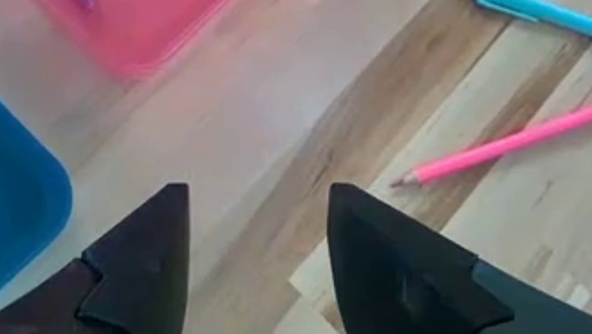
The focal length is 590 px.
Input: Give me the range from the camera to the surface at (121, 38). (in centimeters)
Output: I'd say 27.4 centimeters.
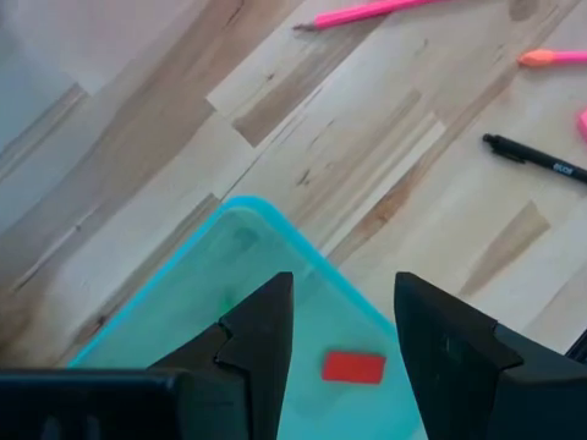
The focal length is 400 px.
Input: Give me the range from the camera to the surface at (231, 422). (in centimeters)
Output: I'd say 4.8 centimeters.
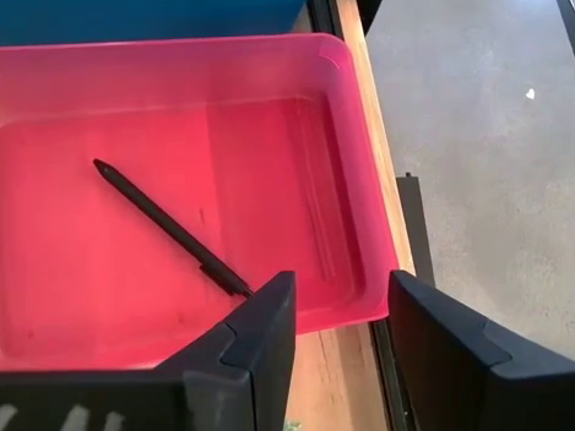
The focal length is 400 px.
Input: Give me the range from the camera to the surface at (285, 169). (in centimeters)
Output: I'd say 31.2 centimeters.
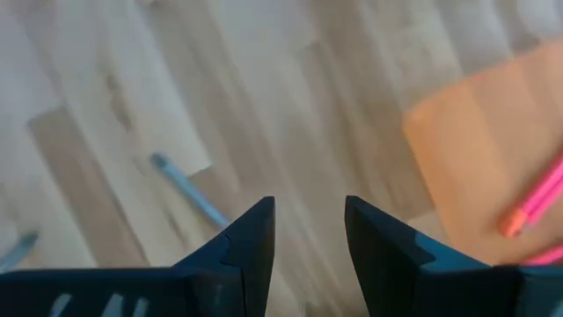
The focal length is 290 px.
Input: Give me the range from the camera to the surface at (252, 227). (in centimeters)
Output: I'd say 7.7 centimeters.
